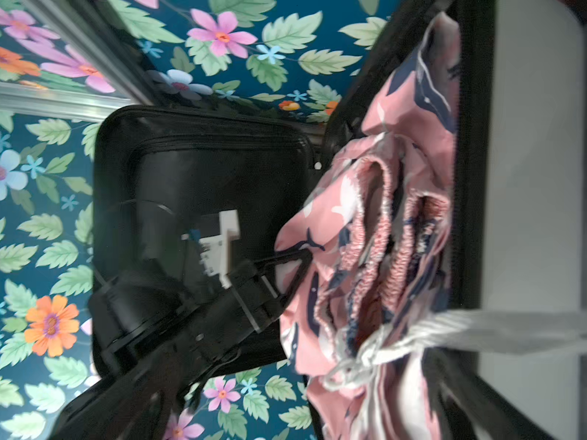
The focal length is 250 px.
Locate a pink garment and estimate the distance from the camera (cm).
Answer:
(387, 213), 18.5 cm

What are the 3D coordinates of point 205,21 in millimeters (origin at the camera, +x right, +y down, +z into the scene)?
(-89, -188, 246)

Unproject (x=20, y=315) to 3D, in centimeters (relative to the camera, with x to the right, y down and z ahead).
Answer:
(-49.2, 16.0, 46.2)

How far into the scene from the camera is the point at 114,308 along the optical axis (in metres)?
0.239

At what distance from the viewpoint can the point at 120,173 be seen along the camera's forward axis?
14.26 inches

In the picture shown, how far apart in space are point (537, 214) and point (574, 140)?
58 millimetres

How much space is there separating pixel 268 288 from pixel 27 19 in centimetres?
36.9

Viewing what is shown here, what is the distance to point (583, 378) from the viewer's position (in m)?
0.146

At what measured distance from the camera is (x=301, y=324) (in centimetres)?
28.0

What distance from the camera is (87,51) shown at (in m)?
0.257

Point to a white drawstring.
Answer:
(407, 339)

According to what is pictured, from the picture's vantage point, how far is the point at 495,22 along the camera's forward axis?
119 mm

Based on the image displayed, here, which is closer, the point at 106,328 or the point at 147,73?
the point at 106,328

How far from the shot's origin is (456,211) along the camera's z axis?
116 millimetres

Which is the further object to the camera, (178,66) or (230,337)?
(178,66)

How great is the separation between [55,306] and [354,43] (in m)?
0.634

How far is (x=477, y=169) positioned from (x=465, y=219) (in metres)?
0.023

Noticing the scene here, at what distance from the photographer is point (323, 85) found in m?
0.337

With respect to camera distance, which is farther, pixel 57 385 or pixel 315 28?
pixel 57 385
